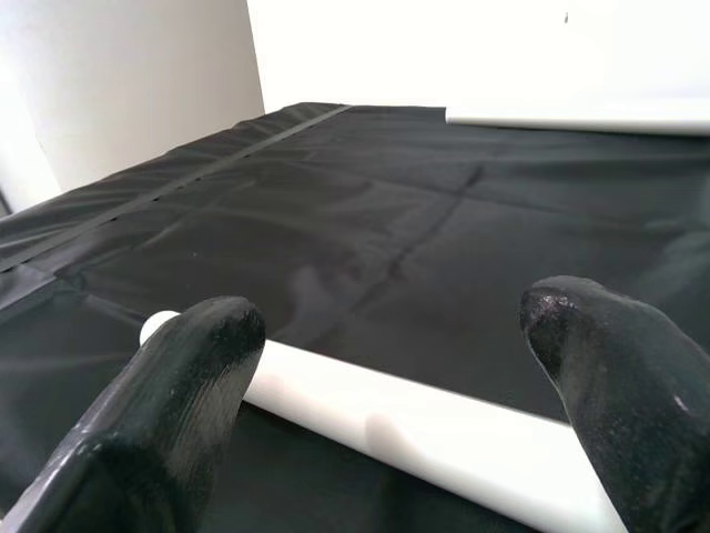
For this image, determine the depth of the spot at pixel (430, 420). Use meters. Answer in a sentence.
The camera sees the spot at pixel (430, 420) at a depth of 0.160 meters.
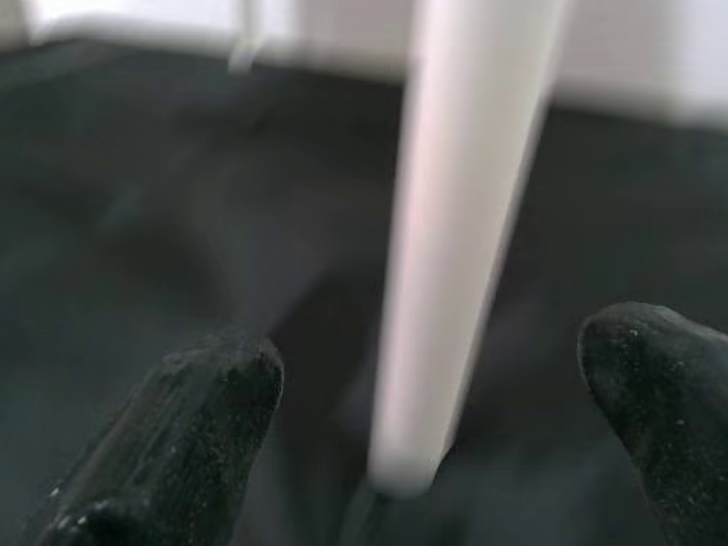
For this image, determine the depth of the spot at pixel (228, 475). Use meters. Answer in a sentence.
The camera sees the spot at pixel (228, 475) at a depth of 0.080 meters.
